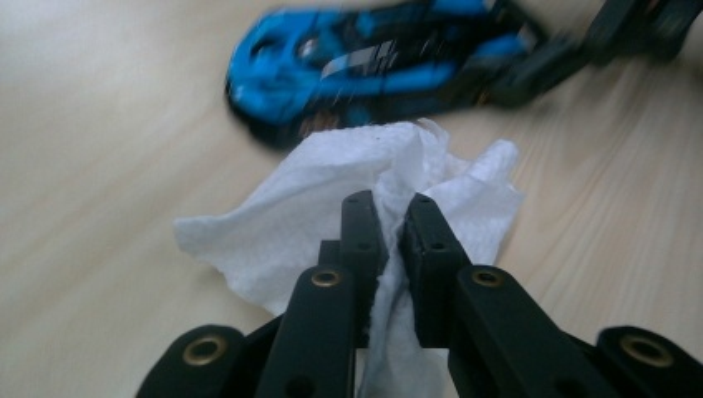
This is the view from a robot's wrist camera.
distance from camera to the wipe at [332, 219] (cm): 9
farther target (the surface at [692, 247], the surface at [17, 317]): surface at [692, 247]
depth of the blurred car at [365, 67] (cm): 15
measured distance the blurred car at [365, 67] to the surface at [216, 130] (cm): 7
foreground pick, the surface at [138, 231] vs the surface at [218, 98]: surface at [138, 231]
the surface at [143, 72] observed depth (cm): 17
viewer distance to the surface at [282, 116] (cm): 14
